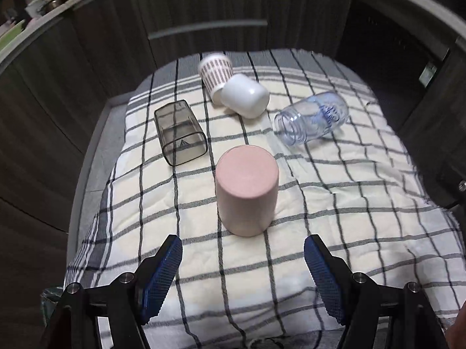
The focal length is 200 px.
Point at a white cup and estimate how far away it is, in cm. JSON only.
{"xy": [245, 99], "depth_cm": 30.7}
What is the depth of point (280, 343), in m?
0.212
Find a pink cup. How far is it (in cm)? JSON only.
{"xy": [246, 190], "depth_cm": 17.4}
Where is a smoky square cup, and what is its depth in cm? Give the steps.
Location: (179, 133)
Endpoints: (159, 140), (199, 123)
Size in pixels = √((199 − 159)² + (140 − 123)²) = 43 px
Real size ≈ 6.2 cm
Depth = focal length × real size / size in pixels = 200 × 6.2 / 43 = 28.8 cm
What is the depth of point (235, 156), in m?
0.189
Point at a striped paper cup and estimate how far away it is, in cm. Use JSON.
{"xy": [215, 72], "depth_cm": 33.4}
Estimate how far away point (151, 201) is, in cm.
28.1
